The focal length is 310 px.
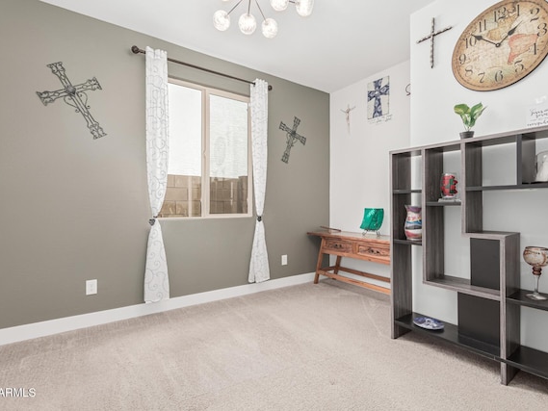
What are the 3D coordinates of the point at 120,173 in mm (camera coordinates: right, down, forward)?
(-1401, -292, 2812)

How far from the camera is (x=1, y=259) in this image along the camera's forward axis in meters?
2.33

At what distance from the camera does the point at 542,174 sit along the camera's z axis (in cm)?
171

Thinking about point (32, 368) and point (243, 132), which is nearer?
point (32, 368)

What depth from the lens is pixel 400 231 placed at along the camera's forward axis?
240 centimetres

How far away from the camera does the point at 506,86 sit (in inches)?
79.2

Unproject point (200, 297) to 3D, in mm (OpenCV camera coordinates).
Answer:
(-777, 982, 3260)

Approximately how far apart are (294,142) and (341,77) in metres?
1.00

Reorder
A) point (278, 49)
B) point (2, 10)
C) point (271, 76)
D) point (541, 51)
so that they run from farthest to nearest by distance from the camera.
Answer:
point (271, 76), point (278, 49), point (2, 10), point (541, 51)

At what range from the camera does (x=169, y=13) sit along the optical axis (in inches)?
103

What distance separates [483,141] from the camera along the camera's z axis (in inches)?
73.4

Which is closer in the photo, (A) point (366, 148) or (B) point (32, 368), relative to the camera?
(B) point (32, 368)

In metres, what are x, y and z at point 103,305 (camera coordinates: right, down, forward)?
(-1.52, 0.89, 2.73)

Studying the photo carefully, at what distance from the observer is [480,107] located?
196 centimetres

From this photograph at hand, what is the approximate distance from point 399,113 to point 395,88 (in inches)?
11.8

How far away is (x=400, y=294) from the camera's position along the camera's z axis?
243 cm

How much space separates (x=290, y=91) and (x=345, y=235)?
1.98 metres

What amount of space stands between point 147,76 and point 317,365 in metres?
2.82

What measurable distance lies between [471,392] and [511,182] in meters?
1.32

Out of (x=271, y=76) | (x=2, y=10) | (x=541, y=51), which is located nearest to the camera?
(x=541, y=51)

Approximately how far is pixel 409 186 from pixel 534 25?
4.10ft

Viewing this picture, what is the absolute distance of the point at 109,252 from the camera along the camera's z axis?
2.75 m

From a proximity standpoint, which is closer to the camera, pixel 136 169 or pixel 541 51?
pixel 541 51
